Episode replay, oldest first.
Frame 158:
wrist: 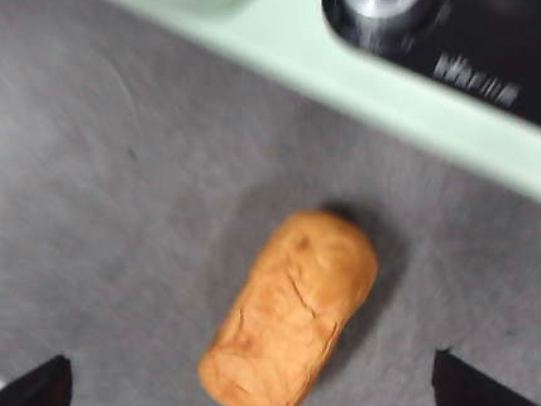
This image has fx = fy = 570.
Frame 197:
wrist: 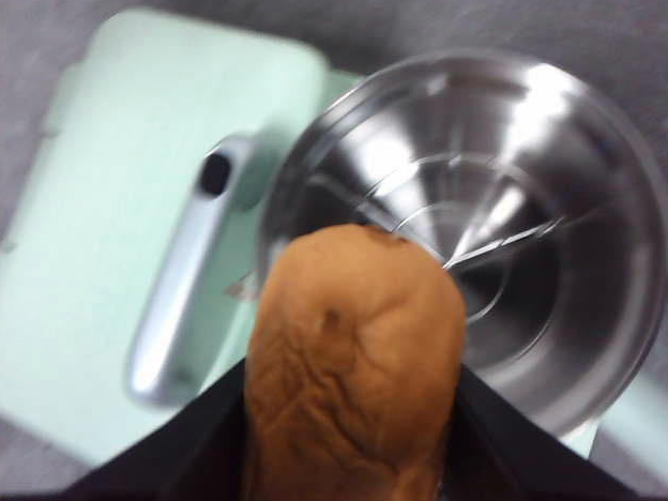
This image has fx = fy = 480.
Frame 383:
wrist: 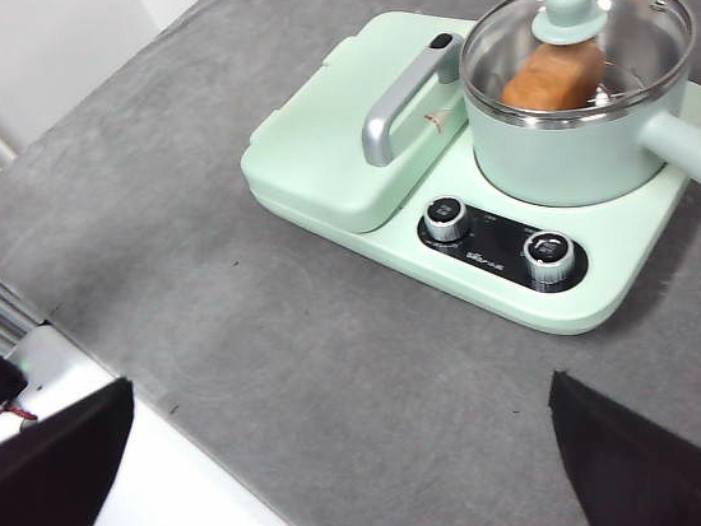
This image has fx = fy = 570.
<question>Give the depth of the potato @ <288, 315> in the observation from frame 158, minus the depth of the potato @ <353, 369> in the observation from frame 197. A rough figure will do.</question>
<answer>134 mm</answer>
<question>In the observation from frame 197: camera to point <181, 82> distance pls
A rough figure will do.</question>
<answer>275 mm</answer>
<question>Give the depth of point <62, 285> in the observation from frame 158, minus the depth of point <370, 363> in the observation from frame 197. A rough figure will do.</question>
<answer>212 mm</answer>
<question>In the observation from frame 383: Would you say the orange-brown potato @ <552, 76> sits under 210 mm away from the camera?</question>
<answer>nope</answer>
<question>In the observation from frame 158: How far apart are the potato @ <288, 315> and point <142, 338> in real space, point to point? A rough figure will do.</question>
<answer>99 mm</answer>
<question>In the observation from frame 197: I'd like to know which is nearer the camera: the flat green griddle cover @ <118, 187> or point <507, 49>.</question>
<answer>the flat green griddle cover @ <118, 187></answer>
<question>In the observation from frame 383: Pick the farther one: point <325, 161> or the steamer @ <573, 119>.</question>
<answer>point <325, 161></answer>
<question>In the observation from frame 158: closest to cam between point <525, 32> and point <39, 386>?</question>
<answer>point <39, 386></answer>
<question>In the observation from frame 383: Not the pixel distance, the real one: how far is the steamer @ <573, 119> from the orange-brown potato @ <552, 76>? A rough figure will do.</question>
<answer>51 mm</answer>
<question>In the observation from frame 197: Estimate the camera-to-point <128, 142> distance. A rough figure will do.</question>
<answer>280 mm</answer>
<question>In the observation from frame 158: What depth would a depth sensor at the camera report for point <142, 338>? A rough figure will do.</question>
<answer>284 mm</answer>
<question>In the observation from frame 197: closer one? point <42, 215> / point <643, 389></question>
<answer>point <643, 389></answer>
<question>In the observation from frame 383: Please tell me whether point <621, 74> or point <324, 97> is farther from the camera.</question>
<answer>point <324, 97></answer>
